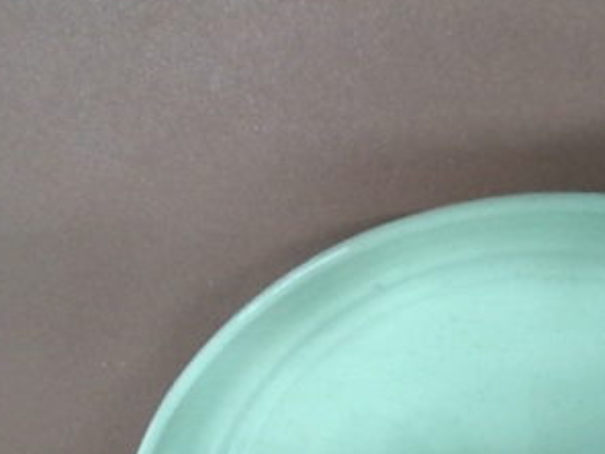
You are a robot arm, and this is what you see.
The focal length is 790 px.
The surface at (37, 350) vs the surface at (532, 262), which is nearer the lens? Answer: the surface at (532, 262)
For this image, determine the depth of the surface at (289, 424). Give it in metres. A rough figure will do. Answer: approximately 0.19 meters
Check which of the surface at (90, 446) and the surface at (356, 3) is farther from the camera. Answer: the surface at (90, 446)
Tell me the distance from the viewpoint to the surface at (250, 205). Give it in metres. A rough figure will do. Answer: approximately 0.19 meters
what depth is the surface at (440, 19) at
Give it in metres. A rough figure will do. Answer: approximately 0.18 meters
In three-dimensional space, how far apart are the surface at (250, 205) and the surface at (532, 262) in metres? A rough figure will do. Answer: approximately 0.07 meters
